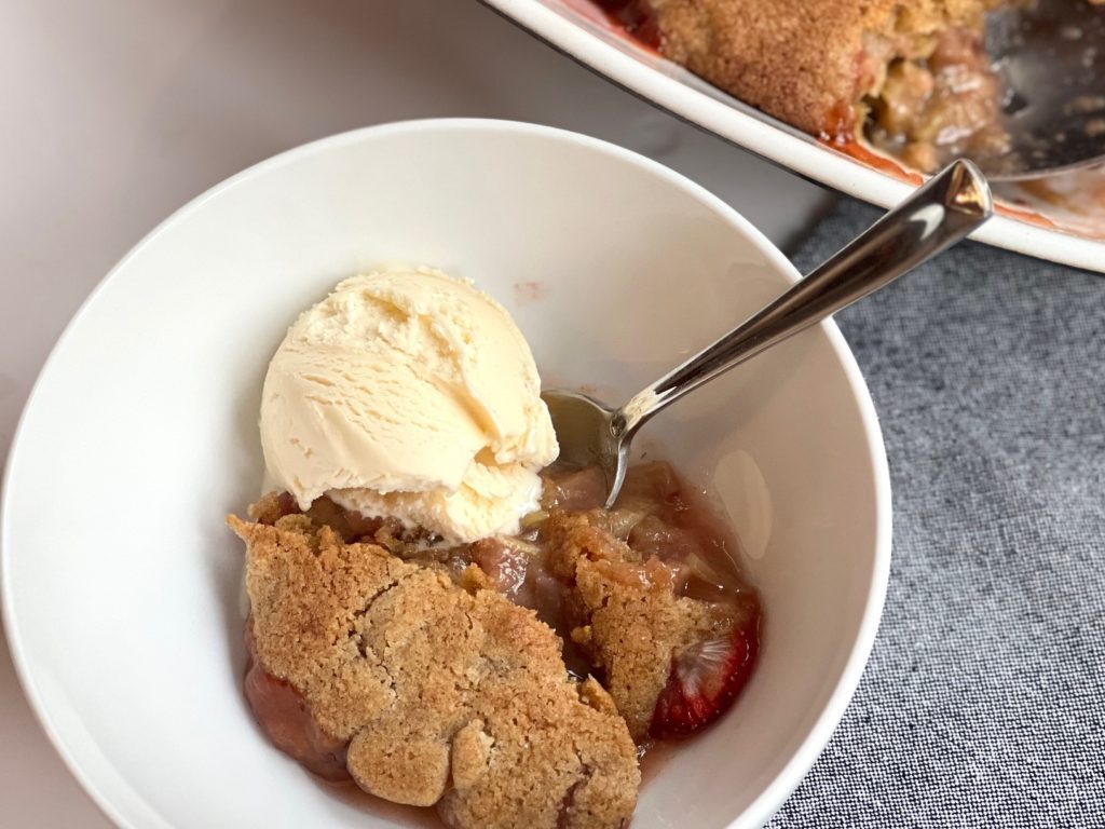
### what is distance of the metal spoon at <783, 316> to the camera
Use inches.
About 12.4 in.

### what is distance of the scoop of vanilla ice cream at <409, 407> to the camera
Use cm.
About 32.5 cm.

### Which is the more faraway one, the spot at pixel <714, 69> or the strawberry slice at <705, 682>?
The spot at pixel <714, 69>.

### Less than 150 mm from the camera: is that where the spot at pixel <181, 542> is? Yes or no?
No.

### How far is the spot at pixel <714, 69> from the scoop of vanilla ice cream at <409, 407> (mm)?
About 126 mm.

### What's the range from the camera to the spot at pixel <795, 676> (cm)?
About 31.1 cm.

